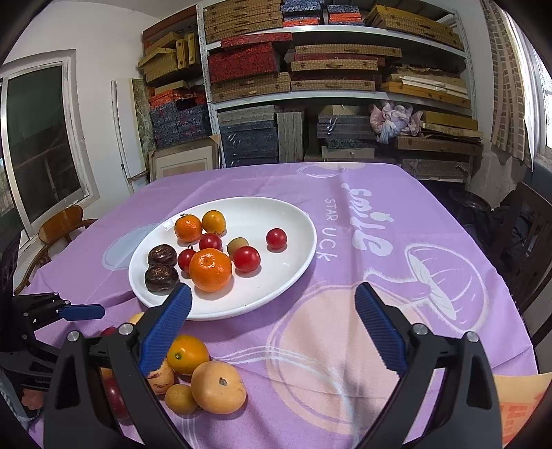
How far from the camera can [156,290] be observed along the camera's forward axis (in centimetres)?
21.6

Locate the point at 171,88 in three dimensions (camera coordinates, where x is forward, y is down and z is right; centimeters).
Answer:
(130.5, -113.2, -82.5)

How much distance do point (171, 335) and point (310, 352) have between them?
12.7 cm

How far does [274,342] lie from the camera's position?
0.173 metres

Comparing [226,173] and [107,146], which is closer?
[226,173]

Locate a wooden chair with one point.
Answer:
(62,225)

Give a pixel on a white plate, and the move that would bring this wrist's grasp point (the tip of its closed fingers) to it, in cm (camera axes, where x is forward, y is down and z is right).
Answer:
[258,290], offset (9.1, 3.1, -1.6)

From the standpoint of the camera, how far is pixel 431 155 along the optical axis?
1.018 metres

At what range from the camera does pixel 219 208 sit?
370mm

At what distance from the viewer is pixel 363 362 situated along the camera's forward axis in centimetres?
14.2

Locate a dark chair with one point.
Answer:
(531, 241)

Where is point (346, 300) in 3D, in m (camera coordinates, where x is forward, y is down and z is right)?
(0.205, 0.076, 0.078)

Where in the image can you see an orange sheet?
[517, 397]

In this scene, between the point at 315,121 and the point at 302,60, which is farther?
the point at 315,121

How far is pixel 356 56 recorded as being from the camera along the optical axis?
921 millimetres

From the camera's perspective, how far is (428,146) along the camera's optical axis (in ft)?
3.169

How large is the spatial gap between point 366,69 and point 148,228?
1.336 metres

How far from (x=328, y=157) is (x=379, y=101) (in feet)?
1.757

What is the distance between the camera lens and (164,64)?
1122 mm

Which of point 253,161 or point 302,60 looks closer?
point 302,60

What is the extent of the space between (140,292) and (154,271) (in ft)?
0.119
